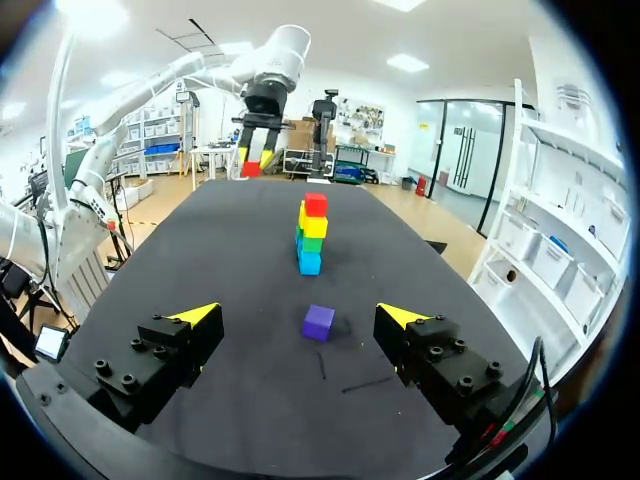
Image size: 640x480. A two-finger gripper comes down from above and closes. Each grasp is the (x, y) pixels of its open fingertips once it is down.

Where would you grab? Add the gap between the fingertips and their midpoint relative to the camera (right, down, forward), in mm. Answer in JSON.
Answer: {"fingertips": [[297, 320], [338, 332]], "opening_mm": 51, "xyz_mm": [13, 112, 235]}

